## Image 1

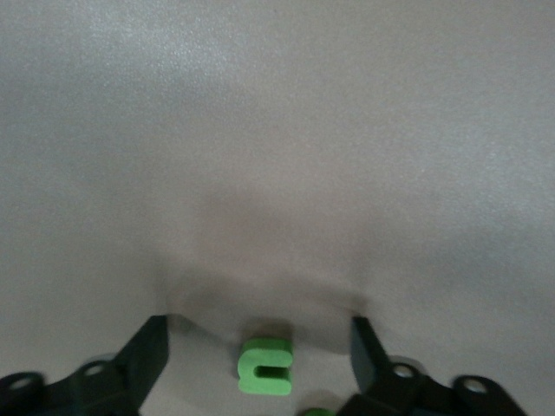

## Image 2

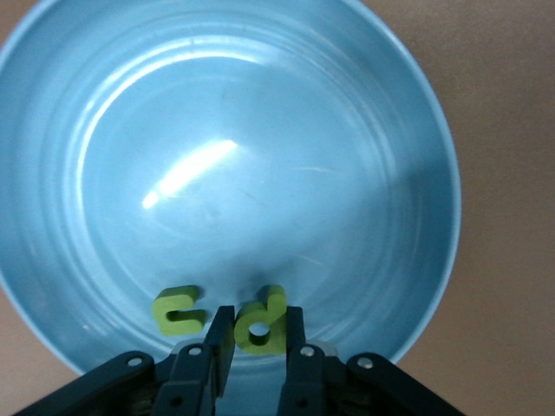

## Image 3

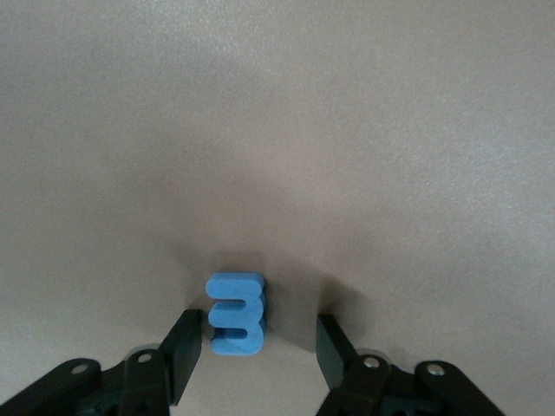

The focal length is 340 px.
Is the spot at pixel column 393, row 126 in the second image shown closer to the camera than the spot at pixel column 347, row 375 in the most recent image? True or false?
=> false
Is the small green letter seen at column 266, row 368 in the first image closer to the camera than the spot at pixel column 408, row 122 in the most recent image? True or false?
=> false
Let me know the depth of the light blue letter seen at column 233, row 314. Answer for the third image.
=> roughly 14.1 centimetres
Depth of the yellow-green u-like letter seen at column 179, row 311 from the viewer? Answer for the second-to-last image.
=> roughly 17.1 centimetres
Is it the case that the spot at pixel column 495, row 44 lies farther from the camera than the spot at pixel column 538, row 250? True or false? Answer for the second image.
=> false
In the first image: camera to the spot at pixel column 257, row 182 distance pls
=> roughly 13.7 centimetres
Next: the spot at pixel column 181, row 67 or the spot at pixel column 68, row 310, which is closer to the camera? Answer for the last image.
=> the spot at pixel column 181, row 67
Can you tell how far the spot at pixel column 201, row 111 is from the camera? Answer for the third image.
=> roughly 13.2 centimetres
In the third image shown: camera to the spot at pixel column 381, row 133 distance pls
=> roughly 12.9 centimetres
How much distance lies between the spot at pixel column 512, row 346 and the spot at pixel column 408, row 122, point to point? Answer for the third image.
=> roughly 10.8 centimetres
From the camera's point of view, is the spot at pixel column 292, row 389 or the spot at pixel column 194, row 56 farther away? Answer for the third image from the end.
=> the spot at pixel column 292, row 389
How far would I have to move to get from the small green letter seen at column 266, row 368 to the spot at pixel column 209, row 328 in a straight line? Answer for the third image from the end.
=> roughly 3.2 centimetres
